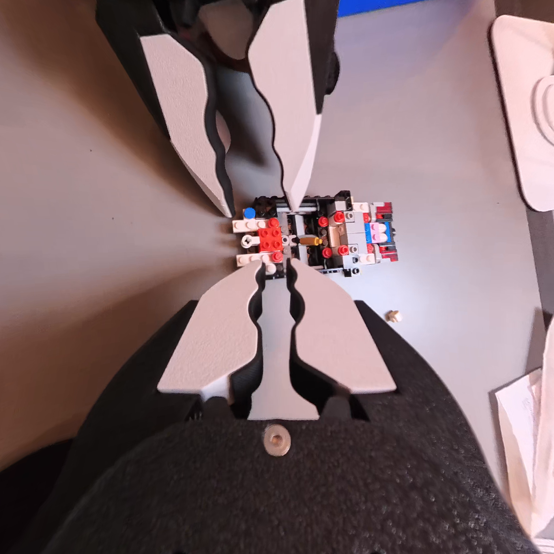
Depth check: which is nearer the camera, pixel (x=19, y=452) or the white tray @ (x=527, y=105)? Tell me briefly. That's pixel (x=19, y=452).
How far does the camera sit from pixel (x=201, y=121)? Tell me briefly. Looks like 122 mm.
Compute the norm of the vector from the white tray @ (x=527, y=105) to pixel (x=19, y=452). Tell me briefly. My estimate is 546 mm.
Of the two, pixel (x=290, y=133) and pixel (x=19, y=94), which is closest to the camera? Tell me briefly. The closer one is pixel (x=290, y=133).
Report the depth value at pixel (x=478, y=312). Tell me briefly. The camera is 237 mm from pixel (x=478, y=312).
I'd like the distance from the camera to pixel (x=326, y=200). Tell me briefly. I'd say 171 mm.
please estimate depth for pixel (x=98, y=185)
Tell me briefly. The depth is 150 mm.
